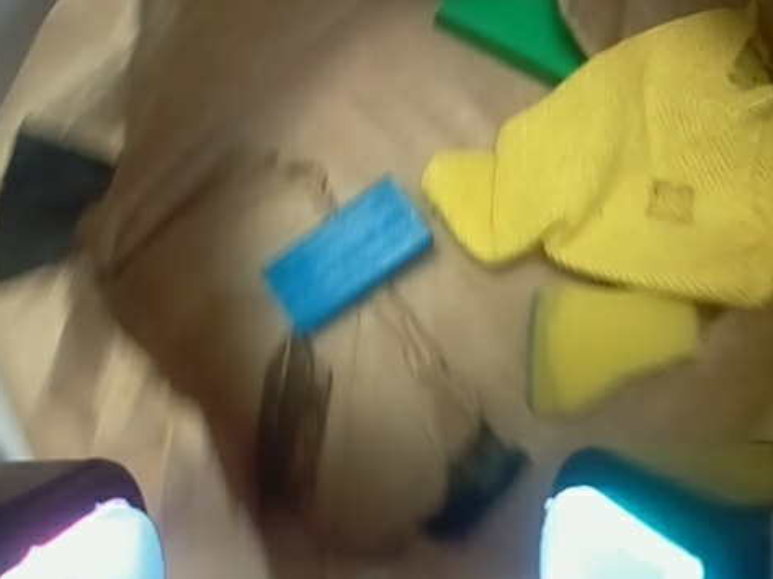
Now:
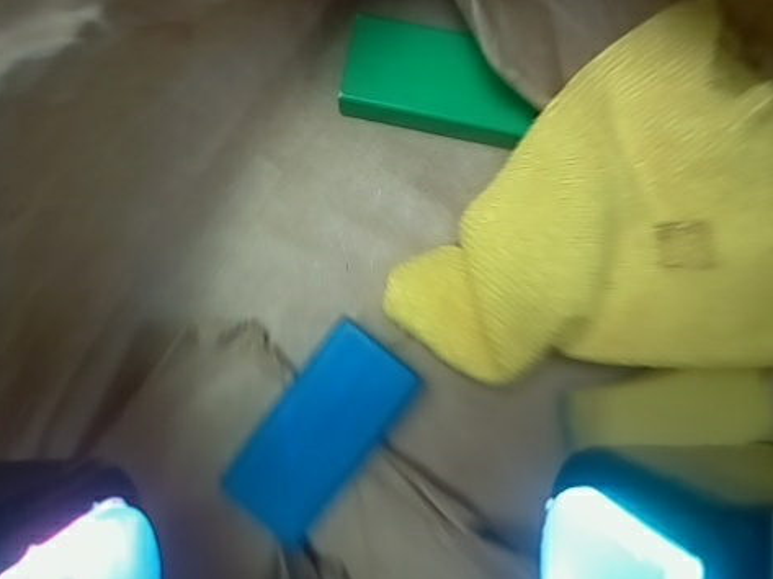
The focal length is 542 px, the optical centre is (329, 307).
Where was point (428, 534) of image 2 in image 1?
[402, 362]
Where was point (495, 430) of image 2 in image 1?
[477, 302]
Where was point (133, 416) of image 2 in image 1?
[206, 211]
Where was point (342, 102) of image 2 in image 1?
[437, 16]
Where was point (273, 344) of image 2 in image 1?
[329, 186]
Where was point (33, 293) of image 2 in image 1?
[168, 86]
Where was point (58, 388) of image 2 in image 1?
[159, 170]
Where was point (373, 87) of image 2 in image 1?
[466, 7]
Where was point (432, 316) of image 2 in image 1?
[456, 197]
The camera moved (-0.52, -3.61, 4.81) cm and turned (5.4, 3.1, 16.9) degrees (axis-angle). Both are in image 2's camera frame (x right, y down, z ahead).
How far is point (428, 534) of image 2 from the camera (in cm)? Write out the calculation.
Match in image 1: (402, 362)
Lens distortion: small
With the camera's turn undone = (402, 362) rotated by (-5.4, -3.1, -16.9) degrees = (394, 393)
Shift in y = 393 - 534 = -141 px
Pixels from centre = 393 - 307 = 86 px
Depth = (focal length · move down - pixels from centre · move ahead) / shift = (542 · (-3.61) - 86 · 4.81) / (-141) = (-1956.62 - 413.66) / (-141) = -2370.28 / (-141) = 16.8 cm
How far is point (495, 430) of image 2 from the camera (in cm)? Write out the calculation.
Match in image 1: (477, 302)
Lens distortion: small
With the camera's turn undone = (477, 302) rotated by (-5.4, -3.1, -16.9) degrees = (446, 314)
Shift in y = 314 - 430 = -116 px
Pixels from centre = 314 - 307 = 7 px
Depth = (focal length · move down - pixels from centre · move ahead) / shift = (542 · (-3.61) - 7 · 4.81) / (-116) = (-1956.62 - 33.67) / (-116) = -1990.29 / (-116) = 17.2 cm
